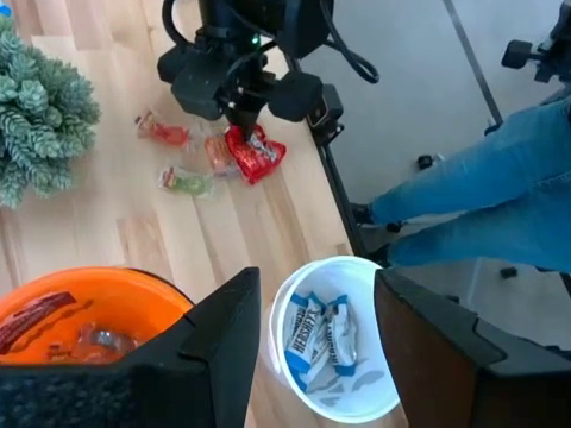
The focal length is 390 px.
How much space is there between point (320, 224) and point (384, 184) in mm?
1254

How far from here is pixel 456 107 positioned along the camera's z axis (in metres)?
2.038

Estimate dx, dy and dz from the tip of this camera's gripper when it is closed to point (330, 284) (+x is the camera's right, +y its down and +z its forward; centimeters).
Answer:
(4.1, 6.0, 32.5)

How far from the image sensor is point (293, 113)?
1.278 feet

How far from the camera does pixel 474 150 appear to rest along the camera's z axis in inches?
37.92

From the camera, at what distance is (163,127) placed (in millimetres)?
459

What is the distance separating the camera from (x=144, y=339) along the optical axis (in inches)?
14.55

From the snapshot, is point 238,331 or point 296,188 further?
point 296,188

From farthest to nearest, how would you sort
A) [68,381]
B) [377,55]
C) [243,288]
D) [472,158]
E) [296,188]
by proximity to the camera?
1. [377,55]
2. [472,158]
3. [296,188]
4. [243,288]
5. [68,381]

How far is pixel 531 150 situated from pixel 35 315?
901 mm

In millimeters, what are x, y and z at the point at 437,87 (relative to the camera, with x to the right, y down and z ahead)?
(797, -666, 2026)

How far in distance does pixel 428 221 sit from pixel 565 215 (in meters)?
0.765

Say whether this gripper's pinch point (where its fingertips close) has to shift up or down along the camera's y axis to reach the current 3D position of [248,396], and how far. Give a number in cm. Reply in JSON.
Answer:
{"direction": "down", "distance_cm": 2.1}

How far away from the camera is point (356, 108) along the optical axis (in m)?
1.764

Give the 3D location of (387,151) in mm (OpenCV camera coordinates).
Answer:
(462, -284, 1754)

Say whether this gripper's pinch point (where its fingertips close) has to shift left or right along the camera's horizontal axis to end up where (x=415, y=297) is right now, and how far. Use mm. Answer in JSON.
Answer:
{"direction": "right", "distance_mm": 19}

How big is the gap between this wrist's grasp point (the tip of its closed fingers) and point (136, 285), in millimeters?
208

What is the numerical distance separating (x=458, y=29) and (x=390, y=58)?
64.3 cm

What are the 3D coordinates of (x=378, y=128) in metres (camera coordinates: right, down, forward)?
(0.430, -0.392, 1.778)

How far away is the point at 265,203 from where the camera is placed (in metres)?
0.485

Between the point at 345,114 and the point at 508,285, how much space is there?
3.520 feet

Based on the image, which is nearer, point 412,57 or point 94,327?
point 94,327

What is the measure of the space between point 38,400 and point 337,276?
0.387 metres

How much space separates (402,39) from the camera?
6.698ft

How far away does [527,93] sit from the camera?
7.615 feet

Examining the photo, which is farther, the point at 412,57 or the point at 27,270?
the point at 412,57

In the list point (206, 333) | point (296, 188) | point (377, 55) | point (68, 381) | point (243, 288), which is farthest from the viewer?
point (377, 55)
